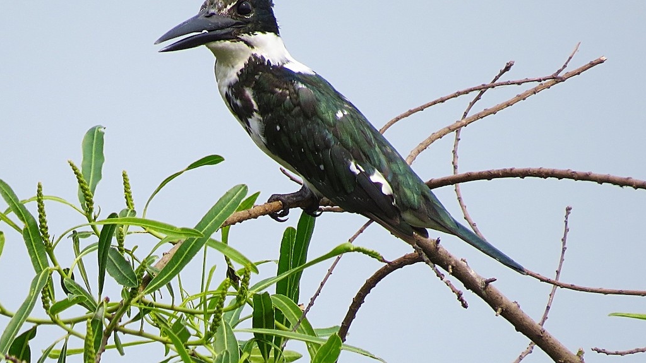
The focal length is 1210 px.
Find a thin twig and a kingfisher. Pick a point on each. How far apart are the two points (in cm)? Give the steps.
Thin twig: pixel (475, 89), depth ~ 71.7 cm
Kingfisher: pixel (309, 116), depth ~ 71.5 cm
Difference in the image plane ~ 10.0 cm
Depth difference = 71.7 - 71.5 = 0.2 cm
Total distance = sqrt(difference in the image plane**2 + depth difference**2) = sqrt(10.0**2 + 0.2**2) = 10.0 cm
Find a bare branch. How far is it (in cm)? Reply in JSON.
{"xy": [499, 108], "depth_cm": 71.6}
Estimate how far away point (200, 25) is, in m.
0.72
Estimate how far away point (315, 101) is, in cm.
72.4
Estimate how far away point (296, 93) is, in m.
0.72
